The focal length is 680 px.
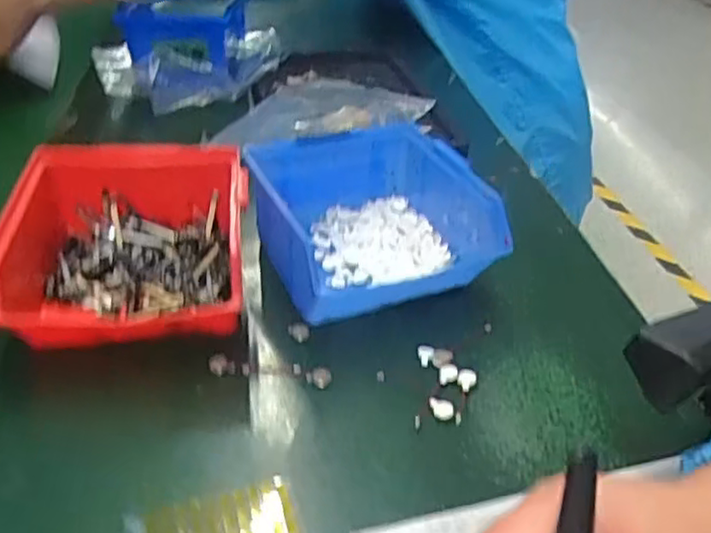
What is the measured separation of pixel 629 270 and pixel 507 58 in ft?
2.97

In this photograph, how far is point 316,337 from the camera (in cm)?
37.9

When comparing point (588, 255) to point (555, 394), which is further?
point (588, 255)

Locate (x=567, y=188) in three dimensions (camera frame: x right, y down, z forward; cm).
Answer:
(28.3, -10.4, 89.5)

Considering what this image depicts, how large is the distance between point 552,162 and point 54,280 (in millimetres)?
657

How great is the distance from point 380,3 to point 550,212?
0.46 m

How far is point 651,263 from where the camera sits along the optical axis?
5.069 ft

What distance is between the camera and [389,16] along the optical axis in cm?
86.5

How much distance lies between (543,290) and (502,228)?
0.195 ft

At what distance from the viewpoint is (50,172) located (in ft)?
1.35

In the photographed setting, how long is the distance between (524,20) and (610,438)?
0.61m

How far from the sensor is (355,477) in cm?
30.0

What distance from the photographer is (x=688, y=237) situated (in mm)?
2104

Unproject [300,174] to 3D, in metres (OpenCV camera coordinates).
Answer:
(-0.036, -0.060, 0.443)

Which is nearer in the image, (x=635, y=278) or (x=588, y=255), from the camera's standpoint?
(x=588, y=255)

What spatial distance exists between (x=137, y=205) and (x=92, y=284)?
0.212 feet

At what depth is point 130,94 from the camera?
66.4cm

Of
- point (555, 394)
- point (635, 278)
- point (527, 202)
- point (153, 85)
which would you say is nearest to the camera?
point (555, 394)

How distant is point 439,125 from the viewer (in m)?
0.58

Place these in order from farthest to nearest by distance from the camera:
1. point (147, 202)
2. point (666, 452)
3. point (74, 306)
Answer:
point (147, 202)
point (74, 306)
point (666, 452)

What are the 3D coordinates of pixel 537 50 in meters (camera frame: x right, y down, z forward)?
(0.220, -0.260, 0.811)

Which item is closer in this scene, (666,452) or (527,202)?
(666,452)

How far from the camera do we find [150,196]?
1.417 feet
